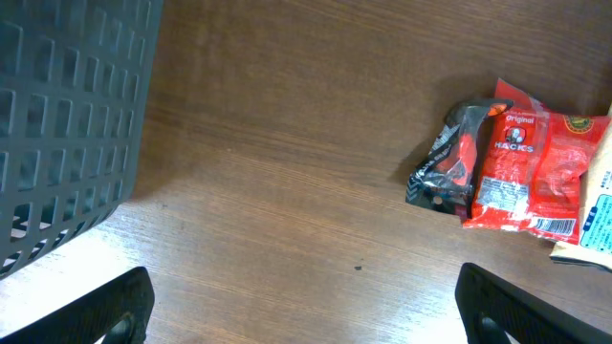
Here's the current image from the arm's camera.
Prompt: The barcode at pixel <556, 225> within 0.1 m of the fingers' ends? True or false?
Response: False

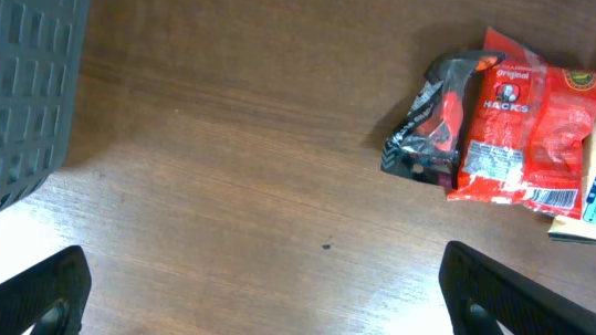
Prompt: The barcode within 0.58 m of the fingers' ends? True or false?
Response: True

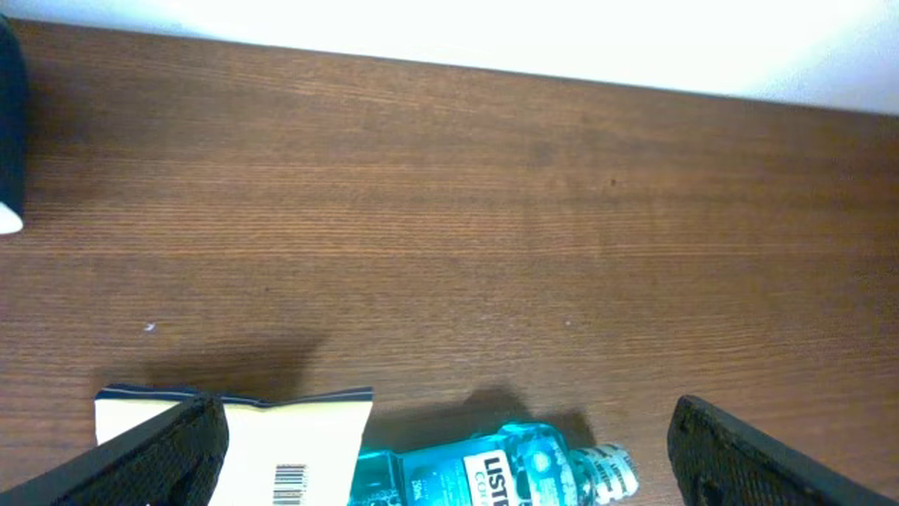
Prompt: The mouthwash bottle within 0.1 m of the fingers' ends? True or false?
Response: False

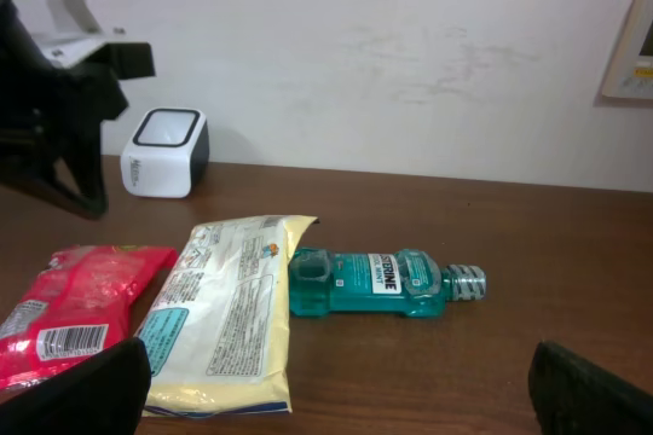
Prompt: The barcode at pixel <70, 342> within 0.1 m of the fingers' ends? True or false?
Response: False

